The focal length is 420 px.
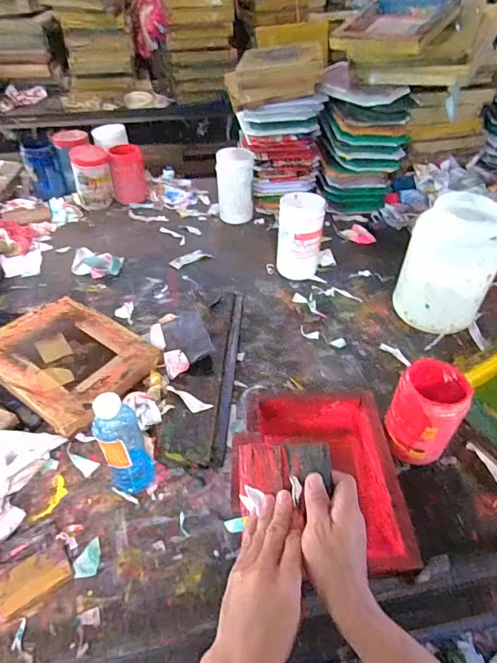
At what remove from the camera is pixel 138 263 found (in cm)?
103.7

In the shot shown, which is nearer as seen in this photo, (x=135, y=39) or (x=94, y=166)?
(x=94, y=166)

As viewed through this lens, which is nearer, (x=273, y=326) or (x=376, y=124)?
(x=273, y=326)

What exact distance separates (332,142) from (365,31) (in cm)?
26.9

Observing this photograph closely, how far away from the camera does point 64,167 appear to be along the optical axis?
1.239 metres

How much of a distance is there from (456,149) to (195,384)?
1.053 meters

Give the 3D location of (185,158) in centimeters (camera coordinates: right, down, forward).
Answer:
(-27.8, -76.4, 185.5)

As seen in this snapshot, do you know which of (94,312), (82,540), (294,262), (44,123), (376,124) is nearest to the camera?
(82,540)

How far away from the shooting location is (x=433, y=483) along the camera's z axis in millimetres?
622

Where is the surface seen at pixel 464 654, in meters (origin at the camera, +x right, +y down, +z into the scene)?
(0.633, 0.942, 1.223)

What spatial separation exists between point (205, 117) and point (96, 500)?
5.439 feet

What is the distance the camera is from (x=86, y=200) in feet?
3.939

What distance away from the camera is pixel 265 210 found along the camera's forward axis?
1.226 metres

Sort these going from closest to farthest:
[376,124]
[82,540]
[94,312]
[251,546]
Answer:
[251,546], [82,540], [94,312], [376,124]

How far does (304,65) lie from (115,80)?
3.451 ft

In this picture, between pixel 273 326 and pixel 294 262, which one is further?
pixel 294 262

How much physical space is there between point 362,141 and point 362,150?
24mm

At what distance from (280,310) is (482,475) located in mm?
479

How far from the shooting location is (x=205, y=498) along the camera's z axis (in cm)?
60.7

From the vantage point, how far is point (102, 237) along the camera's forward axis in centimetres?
112.1

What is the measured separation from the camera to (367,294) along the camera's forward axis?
953 millimetres

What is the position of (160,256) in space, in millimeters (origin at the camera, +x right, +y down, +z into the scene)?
(-223, -190, 1061)

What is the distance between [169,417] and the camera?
0.692 meters
